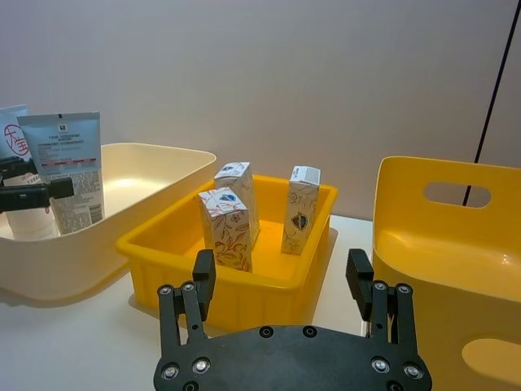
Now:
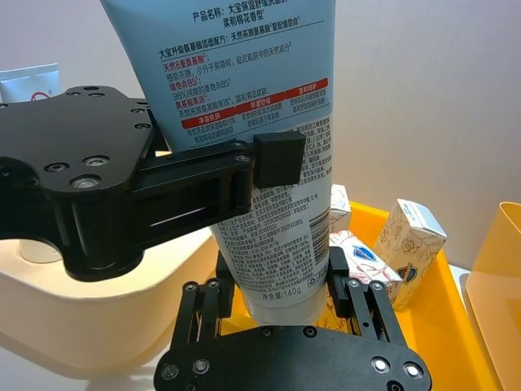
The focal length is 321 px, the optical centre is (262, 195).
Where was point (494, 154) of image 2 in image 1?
[383, 119]
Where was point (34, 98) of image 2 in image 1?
[7, 129]
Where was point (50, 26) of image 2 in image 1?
[42, 82]
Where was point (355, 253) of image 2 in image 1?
[221, 198]
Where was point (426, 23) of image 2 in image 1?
[303, 26]
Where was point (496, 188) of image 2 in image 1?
[394, 148]
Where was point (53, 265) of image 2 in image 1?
hidden
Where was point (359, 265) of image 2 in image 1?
[219, 204]
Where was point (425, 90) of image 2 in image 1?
[316, 77]
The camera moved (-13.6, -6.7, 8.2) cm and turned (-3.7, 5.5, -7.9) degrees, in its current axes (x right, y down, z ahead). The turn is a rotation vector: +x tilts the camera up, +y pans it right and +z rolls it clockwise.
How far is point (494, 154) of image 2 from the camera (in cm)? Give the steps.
Same point in image 1: (383, 119)
Lens distortion: small
With the camera's turn undone = (383, 119) rotated by (3.7, -5.5, 7.9) degrees = (361, 115)
Parallax in x = 361 − 494 = -133 px
Pixels from centre = 361 − 262 = 99 px
Depth = (focal length × move right − pixels from centre × move ahead) ÷ parallax = (321 × (-13.6) − 99 × 8.2) ÷ (-133) = (-4365.6 − 811.8) ÷ (-133) = -5177.4 ÷ (-133) = 38.9 cm
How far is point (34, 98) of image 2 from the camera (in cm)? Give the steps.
Same point in image 1: (7, 129)
Lens distortion: small
With the camera's turn undone = (7, 129) rotated by (3.7, -5.5, 7.9) degrees = (-39, 60)
Parallax in x = -39 − 34 = -73 px
Pixels from centre = -39 − 262 = -301 px
Depth = (focal length × move right − pixels from centre × move ahead) ÷ parallax = (321 × (-13.6) − (-301) × 8.2) ÷ (-73) = (-4365.6 − (-2468.2)) ÷ (-73) = -1897.4 ÷ (-73) = 26.0 cm
